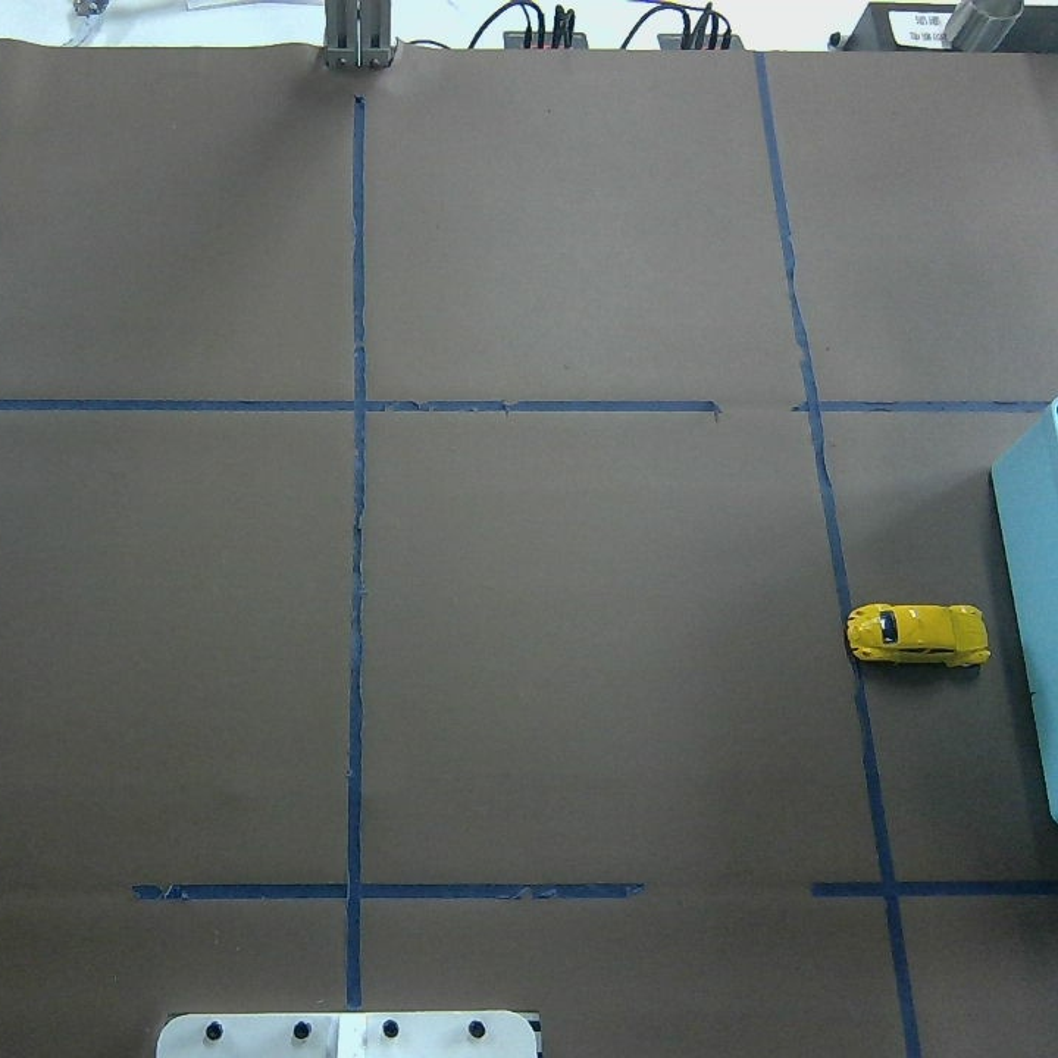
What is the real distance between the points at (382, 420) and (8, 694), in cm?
37.9
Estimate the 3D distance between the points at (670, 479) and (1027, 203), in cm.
46.9
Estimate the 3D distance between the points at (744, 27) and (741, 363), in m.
0.524
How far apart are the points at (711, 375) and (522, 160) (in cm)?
28.2
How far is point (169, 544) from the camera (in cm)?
85.5
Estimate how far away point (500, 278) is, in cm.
94.4
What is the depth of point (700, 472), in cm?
88.2
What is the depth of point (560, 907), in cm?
75.7
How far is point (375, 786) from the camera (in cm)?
78.5
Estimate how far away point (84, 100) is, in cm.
102.1
